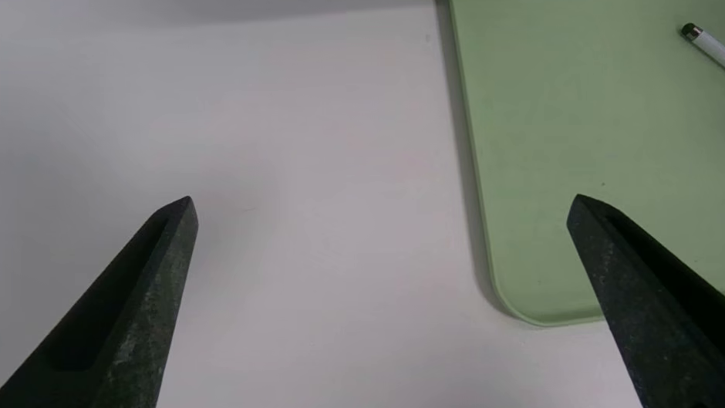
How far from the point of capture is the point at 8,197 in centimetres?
30.8

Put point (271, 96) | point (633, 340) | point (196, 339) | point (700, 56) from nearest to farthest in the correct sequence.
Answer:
point (633, 340)
point (196, 339)
point (271, 96)
point (700, 56)

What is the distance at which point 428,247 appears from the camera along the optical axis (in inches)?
12.77

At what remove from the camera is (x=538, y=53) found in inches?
13.88

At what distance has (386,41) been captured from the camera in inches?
13.67

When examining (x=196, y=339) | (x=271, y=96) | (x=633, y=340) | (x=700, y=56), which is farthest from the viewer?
(x=700, y=56)

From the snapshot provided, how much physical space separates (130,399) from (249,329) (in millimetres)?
236

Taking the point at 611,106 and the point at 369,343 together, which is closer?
the point at 369,343

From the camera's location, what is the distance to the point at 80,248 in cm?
30.6

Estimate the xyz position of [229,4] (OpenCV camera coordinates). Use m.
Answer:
(-0.092, -0.137, 0.343)

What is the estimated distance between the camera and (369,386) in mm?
306

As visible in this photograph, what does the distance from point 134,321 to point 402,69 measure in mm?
294

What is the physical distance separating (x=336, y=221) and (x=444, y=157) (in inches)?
3.31

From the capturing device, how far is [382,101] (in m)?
0.340

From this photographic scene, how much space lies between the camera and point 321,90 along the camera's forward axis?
0.337 meters

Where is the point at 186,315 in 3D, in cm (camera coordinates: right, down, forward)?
(-11.1, 7.0, 30.4)

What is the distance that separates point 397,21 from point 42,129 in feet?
0.814

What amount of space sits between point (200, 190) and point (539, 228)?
22.2cm

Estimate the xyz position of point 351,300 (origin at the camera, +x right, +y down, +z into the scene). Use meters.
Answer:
(-0.007, 0.061, 0.314)

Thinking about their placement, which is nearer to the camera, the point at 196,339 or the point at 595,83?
the point at 196,339

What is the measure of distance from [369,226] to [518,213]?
9.8 centimetres

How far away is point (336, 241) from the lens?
1.051 ft

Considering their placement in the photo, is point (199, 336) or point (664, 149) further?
point (664, 149)
